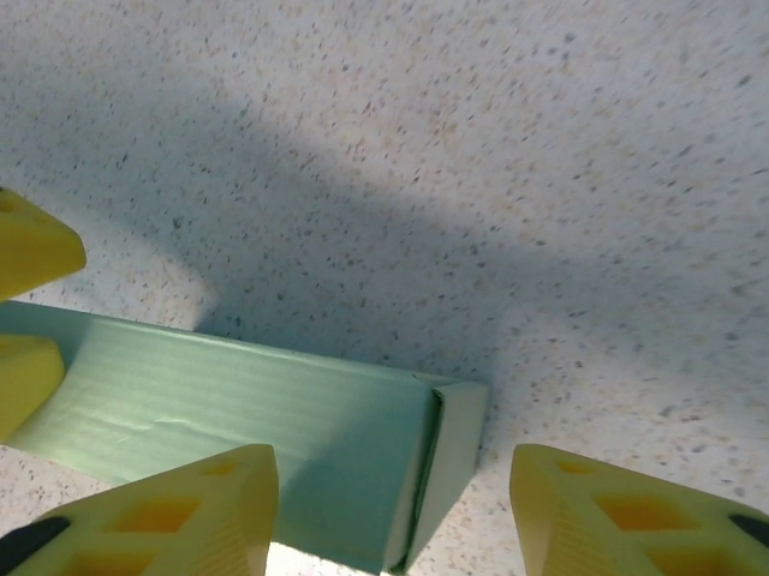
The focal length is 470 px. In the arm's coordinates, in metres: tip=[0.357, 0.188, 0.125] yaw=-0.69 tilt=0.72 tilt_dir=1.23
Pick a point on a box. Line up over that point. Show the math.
Box: pixel (375, 443)
Spot straight below the gripper: (399, 463)
Error right in the picture ≈ -0.005 m
Error up in the picture ≈ 0.003 m
Picture right, in the arm's axes = (cos(yaw), sin(yaw)) = (cos(-0.69), sin(-0.69)) = (0.771, -0.637)
Picture up, in the arm's axes = (-sin(yaw), cos(yaw)) = (0.637, 0.771)
Move = error right × picture right + error up × picture up = -0.005 × (0.771, -0.637) + 0.003 × (0.637, 0.771) = (-0.002, 0.005) m
Goal = tip + move = (0.357, 0.188) + (-0.002, 0.005) = (0.355, 0.193) m
Distance to move = √((-0.002)² + 0.005²) = 0.005 m
Lined up before moving (within 0.02 m)? 0.005 < 0.02, so yes
